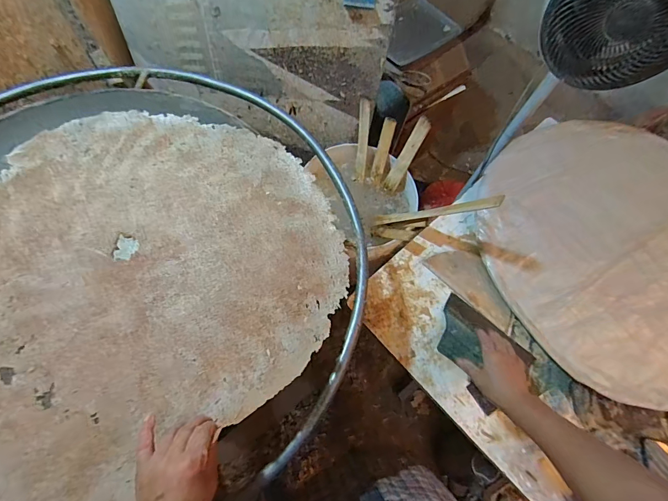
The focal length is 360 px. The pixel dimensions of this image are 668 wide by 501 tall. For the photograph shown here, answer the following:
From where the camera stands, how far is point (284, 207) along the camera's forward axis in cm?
59.9

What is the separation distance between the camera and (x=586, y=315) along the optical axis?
739mm

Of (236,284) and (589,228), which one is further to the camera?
(589,228)

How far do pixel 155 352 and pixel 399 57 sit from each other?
1.18 m

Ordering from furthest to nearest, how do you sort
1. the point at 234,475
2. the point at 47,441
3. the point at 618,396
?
the point at 234,475 > the point at 618,396 > the point at 47,441

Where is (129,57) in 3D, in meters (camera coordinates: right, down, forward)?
(-0.498, -0.472, 0.878)

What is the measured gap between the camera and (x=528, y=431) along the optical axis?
50.2 cm

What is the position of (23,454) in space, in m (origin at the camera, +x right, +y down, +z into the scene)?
(-0.374, 0.247, 0.434)

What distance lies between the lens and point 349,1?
75.6 centimetres

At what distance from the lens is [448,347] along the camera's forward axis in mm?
722

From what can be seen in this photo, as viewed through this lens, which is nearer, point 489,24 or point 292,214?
point 292,214

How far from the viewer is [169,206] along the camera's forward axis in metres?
0.58

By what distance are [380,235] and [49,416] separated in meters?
0.65

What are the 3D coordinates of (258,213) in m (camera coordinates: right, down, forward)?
(-0.123, -0.060, 0.591)

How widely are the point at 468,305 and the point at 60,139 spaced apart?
0.82 metres

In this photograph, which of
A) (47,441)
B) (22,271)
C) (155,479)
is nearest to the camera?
(155,479)

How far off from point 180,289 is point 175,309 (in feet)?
0.10

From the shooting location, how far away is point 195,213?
22.82 inches

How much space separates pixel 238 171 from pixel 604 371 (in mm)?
774

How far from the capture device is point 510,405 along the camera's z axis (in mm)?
534

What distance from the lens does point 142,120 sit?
64.4 centimetres

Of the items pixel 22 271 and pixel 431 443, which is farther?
pixel 431 443

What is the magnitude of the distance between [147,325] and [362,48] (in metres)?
0.73
